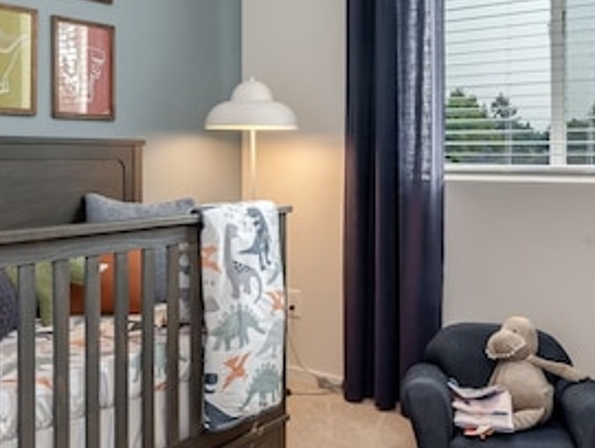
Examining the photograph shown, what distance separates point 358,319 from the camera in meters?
3.28

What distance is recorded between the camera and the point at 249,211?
2.37 metres

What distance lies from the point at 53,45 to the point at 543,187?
75.0 inches

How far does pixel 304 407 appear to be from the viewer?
3.25m

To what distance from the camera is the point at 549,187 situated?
115 inches

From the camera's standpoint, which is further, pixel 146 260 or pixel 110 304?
pixel 110 304

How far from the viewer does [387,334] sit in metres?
3.19

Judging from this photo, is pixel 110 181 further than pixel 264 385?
Yes

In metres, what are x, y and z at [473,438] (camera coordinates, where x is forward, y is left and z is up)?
(2.40, -0.52, -0.64)

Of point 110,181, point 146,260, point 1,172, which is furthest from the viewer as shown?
point 110,181

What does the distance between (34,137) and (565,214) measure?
6.41 ft

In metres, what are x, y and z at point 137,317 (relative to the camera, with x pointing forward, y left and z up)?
(2.40, 0.52, -0.30)

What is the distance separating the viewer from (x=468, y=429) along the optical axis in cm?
244

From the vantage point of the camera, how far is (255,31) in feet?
11.7

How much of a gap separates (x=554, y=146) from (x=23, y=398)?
213 centimetres

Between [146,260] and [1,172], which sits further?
[1,172]

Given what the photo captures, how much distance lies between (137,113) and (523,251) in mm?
1623

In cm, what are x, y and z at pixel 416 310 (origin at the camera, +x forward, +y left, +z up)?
(309, -46, -34)

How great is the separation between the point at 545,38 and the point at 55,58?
184 centimetres

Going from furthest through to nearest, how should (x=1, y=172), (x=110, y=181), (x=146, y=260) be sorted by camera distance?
(x=110, y=181) > (x=1, y=172) > (x=146, y=260)

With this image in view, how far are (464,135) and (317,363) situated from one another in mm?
1234

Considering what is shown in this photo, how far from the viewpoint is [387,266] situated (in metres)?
3.16

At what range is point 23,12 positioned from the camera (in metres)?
2.52
